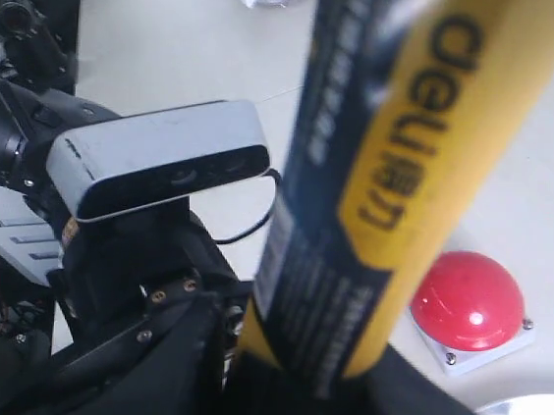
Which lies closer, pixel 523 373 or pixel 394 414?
pixel 394 414

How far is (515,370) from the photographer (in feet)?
1.368

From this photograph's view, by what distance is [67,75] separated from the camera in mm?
1000

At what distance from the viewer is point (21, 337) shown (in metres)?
0.519

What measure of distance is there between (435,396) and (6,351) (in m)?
0.509

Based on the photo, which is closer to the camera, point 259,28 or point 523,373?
point 523,373

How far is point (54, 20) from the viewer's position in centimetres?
120.9

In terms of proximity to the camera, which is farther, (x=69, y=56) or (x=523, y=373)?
(x=69, y=56)

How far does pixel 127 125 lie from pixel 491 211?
0.451m

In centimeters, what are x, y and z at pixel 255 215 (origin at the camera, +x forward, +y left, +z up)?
(61.2, 2.7, -1.0)

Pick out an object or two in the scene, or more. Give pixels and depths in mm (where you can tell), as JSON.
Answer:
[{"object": "red button", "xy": [467, 299], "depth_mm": 395}, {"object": "yellow-and-black hammer shaft", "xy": [378, 174]}]

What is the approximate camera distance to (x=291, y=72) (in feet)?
2.692

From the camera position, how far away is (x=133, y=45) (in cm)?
105.4

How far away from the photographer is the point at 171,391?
0.245 feet

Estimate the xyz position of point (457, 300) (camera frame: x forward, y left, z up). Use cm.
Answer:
(39.8, -14.5, -7.5)

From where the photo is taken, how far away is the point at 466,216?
53.6 centimetres

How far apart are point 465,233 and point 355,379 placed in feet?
1.574

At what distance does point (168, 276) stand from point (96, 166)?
5.0cm
